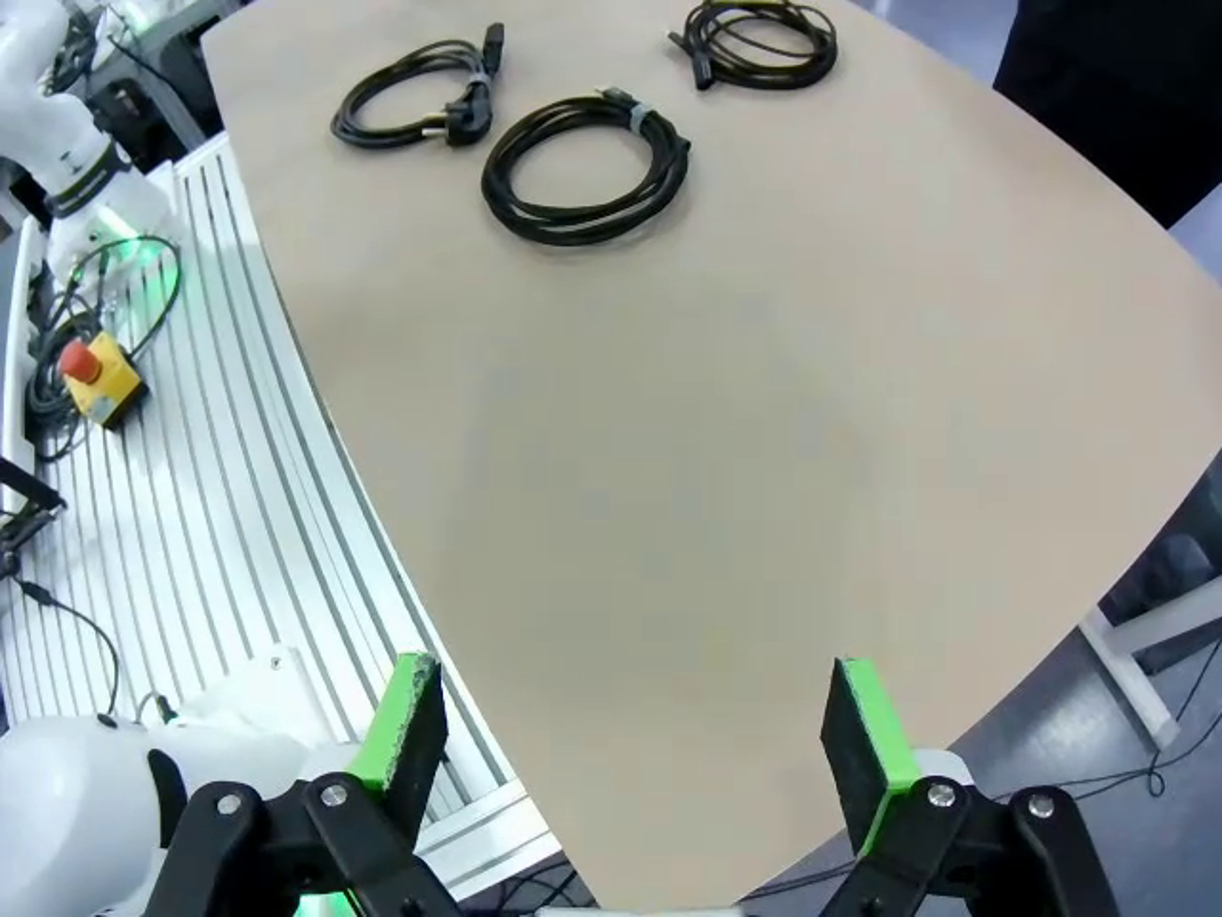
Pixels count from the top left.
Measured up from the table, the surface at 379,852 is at 0.251 m.
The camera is 0.339 m above the table.
